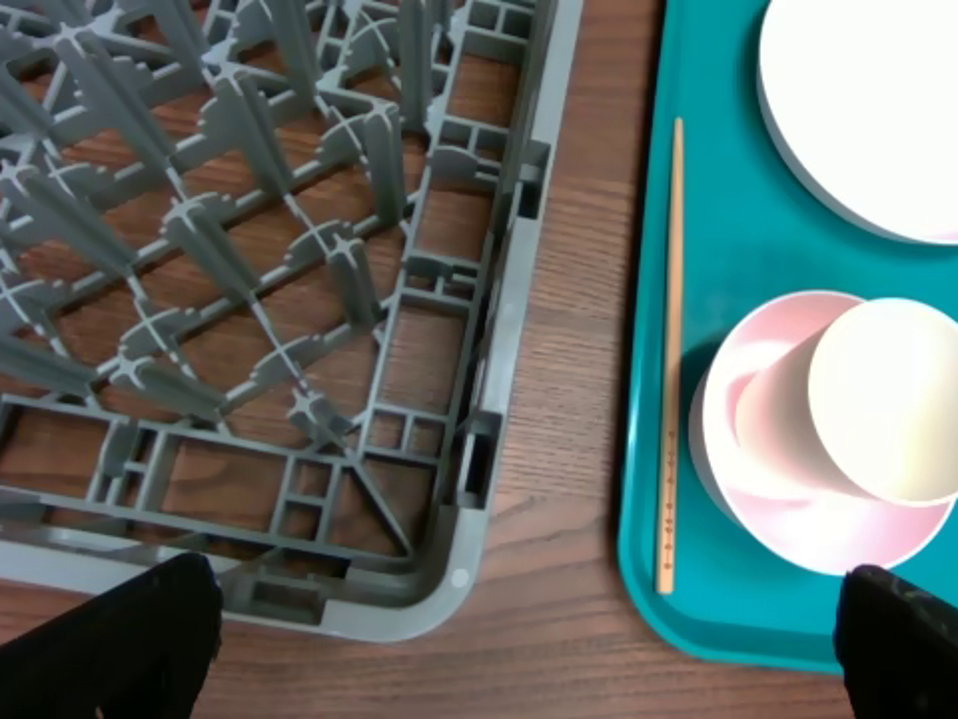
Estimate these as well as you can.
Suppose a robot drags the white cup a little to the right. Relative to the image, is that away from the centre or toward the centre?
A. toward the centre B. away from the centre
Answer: B. away from the centre
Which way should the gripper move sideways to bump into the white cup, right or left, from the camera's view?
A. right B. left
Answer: A. right
